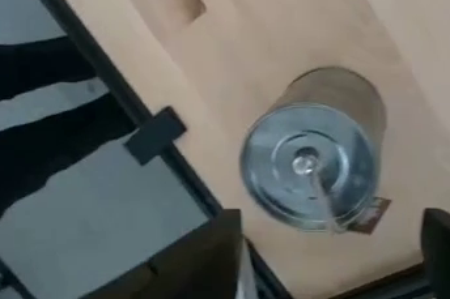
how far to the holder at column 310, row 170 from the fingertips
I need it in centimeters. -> approximately 11 centimeters
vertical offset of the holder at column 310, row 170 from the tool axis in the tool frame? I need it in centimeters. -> 3 centimeters down
